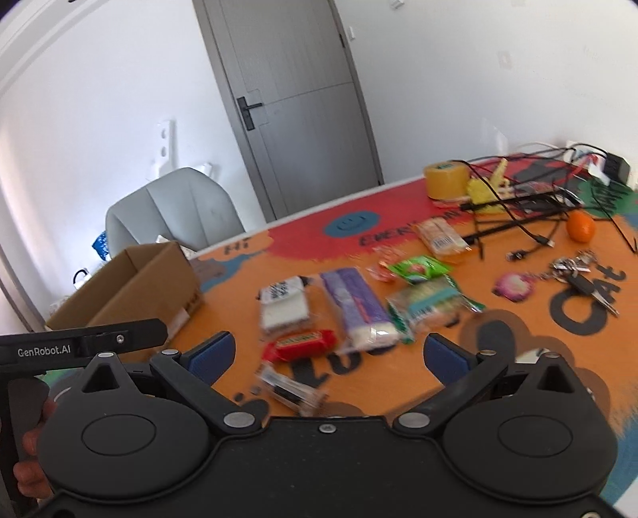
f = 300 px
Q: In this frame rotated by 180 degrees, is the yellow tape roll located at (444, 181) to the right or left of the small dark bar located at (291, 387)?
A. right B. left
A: B. left
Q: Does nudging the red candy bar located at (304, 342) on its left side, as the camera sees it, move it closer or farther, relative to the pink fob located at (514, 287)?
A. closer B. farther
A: A. closer
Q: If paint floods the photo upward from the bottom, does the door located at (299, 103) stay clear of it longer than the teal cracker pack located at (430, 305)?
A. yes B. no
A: A. yes
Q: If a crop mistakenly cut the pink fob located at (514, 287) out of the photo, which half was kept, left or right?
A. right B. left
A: B. left
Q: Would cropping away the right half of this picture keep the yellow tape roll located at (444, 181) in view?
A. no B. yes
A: A. no
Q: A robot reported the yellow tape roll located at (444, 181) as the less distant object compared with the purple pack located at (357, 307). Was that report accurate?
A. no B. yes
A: A. no
